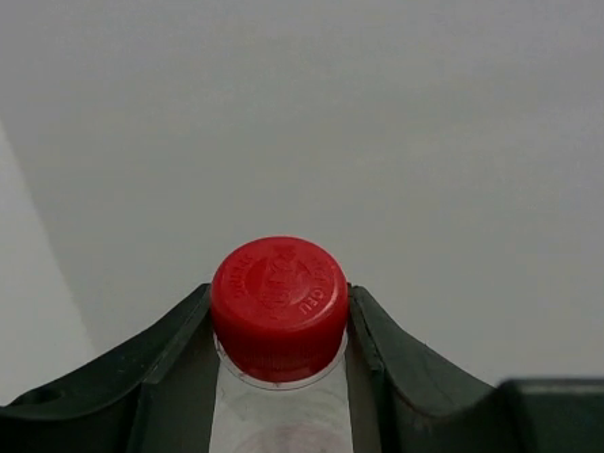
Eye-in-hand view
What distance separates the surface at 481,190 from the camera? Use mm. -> Around 537 mm.
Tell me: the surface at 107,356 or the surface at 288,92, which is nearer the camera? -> The surface at 107,356.
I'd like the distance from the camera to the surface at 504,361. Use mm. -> Around 627 mm.
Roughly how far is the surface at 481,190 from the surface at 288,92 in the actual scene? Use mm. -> Around 217 mm.
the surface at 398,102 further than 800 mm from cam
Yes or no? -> No.
